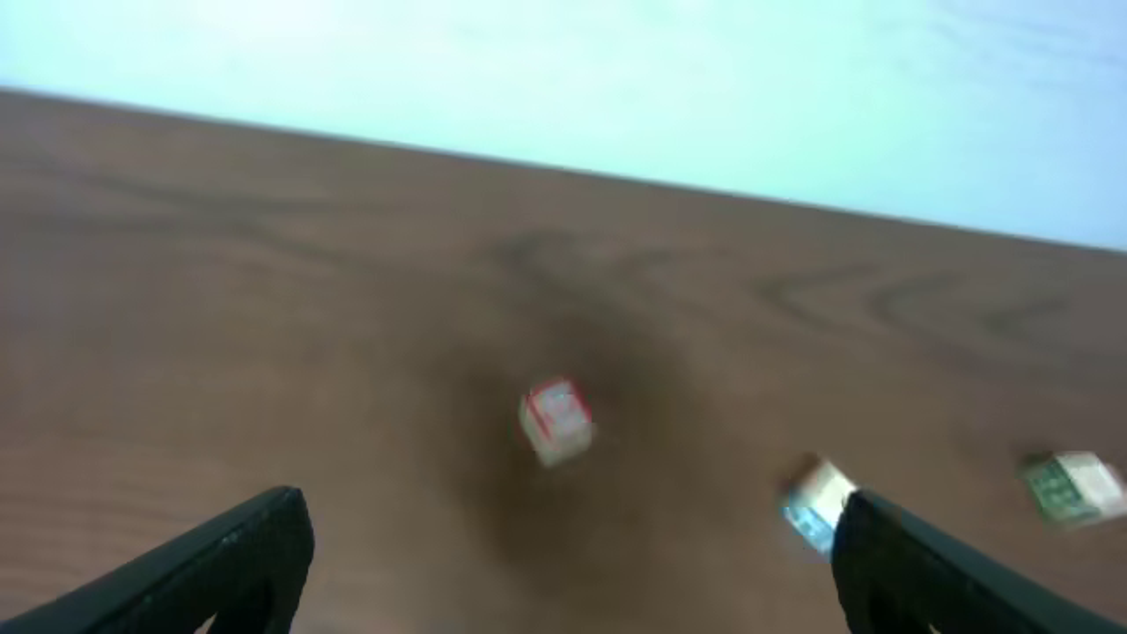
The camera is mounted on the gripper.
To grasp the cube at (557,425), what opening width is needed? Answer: 3.8 centimeters.
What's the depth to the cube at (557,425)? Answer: 32.4 centimeters.
